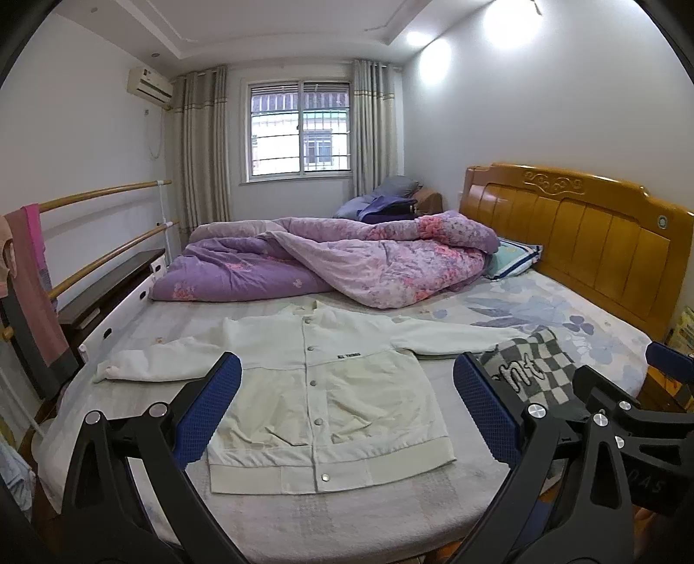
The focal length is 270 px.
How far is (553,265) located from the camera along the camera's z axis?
3.609ft

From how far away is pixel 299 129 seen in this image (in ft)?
9.993

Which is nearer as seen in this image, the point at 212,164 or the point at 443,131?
the point at 443,131

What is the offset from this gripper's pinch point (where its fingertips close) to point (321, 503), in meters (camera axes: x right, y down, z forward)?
(-0.044, 0.347, 0.208)

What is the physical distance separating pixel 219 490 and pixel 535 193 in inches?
72.21

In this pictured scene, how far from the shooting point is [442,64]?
1896mm

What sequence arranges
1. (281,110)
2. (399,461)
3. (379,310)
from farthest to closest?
(281,110)
(379,310)
(399,461)

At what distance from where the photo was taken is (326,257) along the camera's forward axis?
1.095 m

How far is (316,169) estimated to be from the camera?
328.6cm

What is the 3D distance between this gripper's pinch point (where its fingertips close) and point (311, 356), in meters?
0.618

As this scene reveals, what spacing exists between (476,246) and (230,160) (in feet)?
9.984

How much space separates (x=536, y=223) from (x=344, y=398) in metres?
1.392

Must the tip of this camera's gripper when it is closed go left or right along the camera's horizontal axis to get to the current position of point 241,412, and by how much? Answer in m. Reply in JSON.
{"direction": "left", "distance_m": 0.239}

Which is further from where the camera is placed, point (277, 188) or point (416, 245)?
point (277, 188)

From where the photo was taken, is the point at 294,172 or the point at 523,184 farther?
the point at 294,172

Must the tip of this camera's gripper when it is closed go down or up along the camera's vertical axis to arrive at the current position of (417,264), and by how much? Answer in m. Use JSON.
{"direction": "up", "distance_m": 0.101}

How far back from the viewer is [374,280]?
1.047 m

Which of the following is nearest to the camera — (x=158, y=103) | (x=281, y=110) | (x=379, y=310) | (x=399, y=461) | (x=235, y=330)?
(x=399, y=461)

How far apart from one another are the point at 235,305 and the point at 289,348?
1.250 feet

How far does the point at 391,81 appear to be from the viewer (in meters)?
2.772

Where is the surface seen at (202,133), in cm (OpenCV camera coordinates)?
(-179.8, -183.0, 257.8)

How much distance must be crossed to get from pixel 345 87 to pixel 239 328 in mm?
3471

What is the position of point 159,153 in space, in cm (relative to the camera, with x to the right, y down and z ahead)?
(-227.4, -154.7, 236.2)

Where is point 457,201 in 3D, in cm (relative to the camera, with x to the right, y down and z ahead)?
(99.5, -71.2, 217.8)

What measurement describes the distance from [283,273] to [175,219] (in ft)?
8.867

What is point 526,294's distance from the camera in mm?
1016

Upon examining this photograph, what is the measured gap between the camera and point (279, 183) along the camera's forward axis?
10.374 feet
